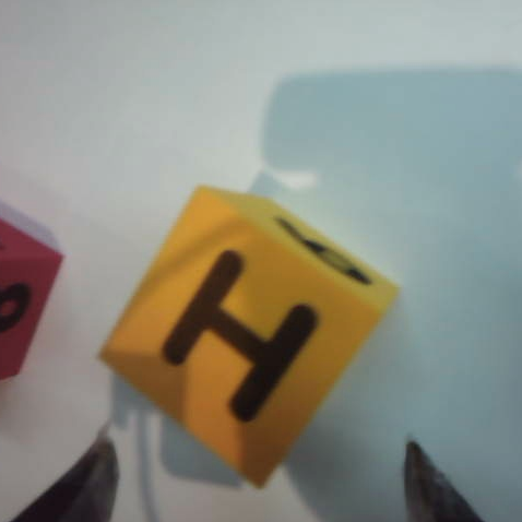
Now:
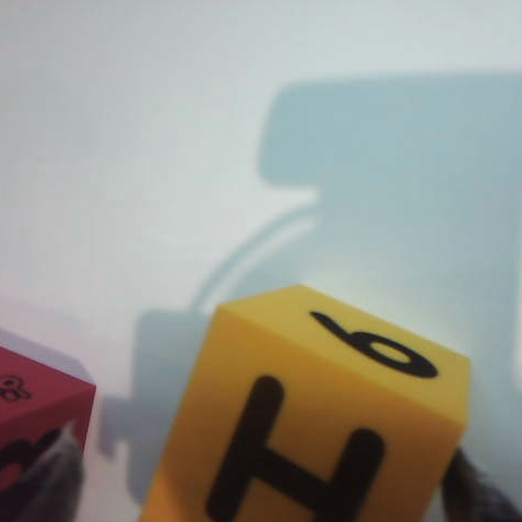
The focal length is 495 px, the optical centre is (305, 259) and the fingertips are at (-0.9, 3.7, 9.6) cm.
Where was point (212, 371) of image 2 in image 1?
[187, 235]
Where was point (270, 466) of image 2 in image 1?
[221, 324]
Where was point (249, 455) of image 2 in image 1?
[205, 312]
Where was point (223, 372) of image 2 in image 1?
[196, 238]
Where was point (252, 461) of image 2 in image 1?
[207, 318]
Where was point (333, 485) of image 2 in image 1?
[271, 345]
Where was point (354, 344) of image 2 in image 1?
[310, 244]
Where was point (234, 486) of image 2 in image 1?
[188, 336]
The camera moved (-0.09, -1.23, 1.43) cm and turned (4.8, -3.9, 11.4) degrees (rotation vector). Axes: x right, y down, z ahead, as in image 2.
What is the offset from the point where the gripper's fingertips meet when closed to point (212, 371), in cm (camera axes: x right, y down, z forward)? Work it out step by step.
Match in image 1: (187, 235)
Lens distortion: small
Corrected for the turn = (187, 235) rotated by (-4.8, 3.9, -11.4) degrees = (223, 296)
Disparity in y = 296 - 371 = -75 px
Pixels from centre = 296 - 259 = 37 px
Depth = (focal length × move down - pixels from centre × move ahead) / disparity = (495 × (-1.23) - 37 × 1.43) / (-75) = (-608.85 - 52.91) / (-75) = -661.76 / (-75) = 8.8 cm
Right of the camera = (x - centre x) × depth / focal length = (212 - 305) × 8.8 / 495 = -1.7 cm
Down from the camera = (y - centre y) × depth / focal length = (371 - 259) × 8.8 / 495 = 2.0 cm
From the fingertips = (right, down, depth) - fingertips = (-1.7, 2.0, 8.8) - (-0.9, 3.7, 9.6) = (-0.8, -1.7, -0.8) cm
Between the fingers? no
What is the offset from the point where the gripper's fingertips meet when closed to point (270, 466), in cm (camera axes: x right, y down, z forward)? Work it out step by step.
Match in image 1: (221, 324)
Lens distortion: small
Corrected for the turn = (221, 324) rotated by (-4.8, 3.9, -11.4) degrees = (273, 378)
Disparity in y = 378 - 466 = -88 px
Pixels from centre = 378 - 259 = 119 px
Depth = (focal length × move down - pixels from centre × move ahead) / disparity = (495 × (-1.23) - 119 × 1.43) / (-88) = (-608.85 - 170.17) / (-88) = -779.02 / (-88) = 8.9 cm
Right of the camera = (x - centre x) × depth / focal length = (270 - 305) × 8.9 / 495 = -0.6 cm
Down from the camera = (y - centre y) × depth / focal length = (466 - 259) × 8.9 / 495 = 3.7 cm
From the fingertips = (right, down, depth) - fingertips = (-0.6, 3.7, 8.9) - (-0.9, 3.7, 9.6) = (0.3, 0.0, -0.7) cm
Between the fingers? yes
